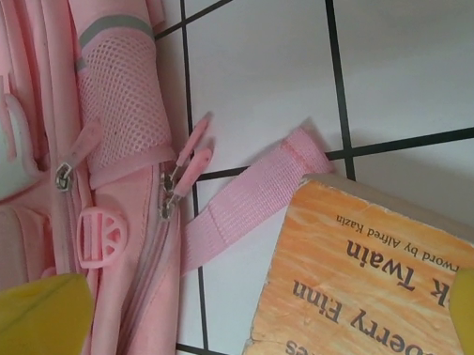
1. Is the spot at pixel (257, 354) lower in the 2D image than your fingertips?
yes
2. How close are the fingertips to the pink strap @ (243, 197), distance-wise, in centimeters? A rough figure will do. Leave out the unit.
11
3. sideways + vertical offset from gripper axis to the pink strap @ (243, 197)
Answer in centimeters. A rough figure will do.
left 1; down 4
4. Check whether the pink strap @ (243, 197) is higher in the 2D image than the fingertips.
yes
